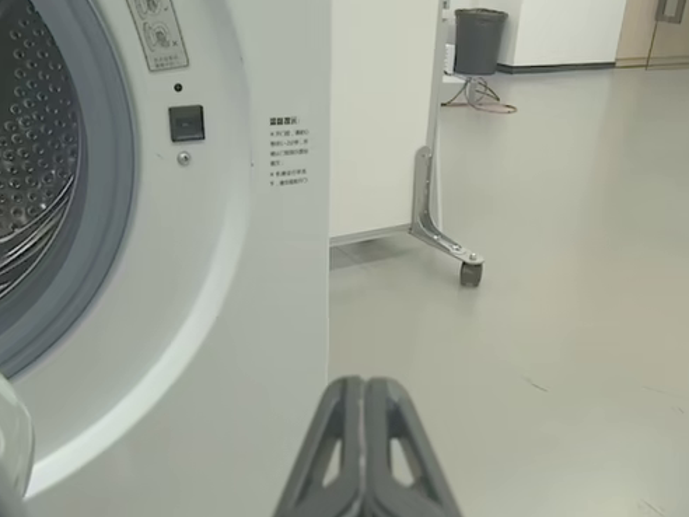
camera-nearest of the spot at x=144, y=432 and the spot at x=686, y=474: spot at x=144, y=432
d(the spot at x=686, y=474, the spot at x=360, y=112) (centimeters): 76.8
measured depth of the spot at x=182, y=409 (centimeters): 47.8
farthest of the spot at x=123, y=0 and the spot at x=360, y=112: spot at x=360, y=112
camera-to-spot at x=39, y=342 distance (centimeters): 43.1
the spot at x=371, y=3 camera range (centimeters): 117.7
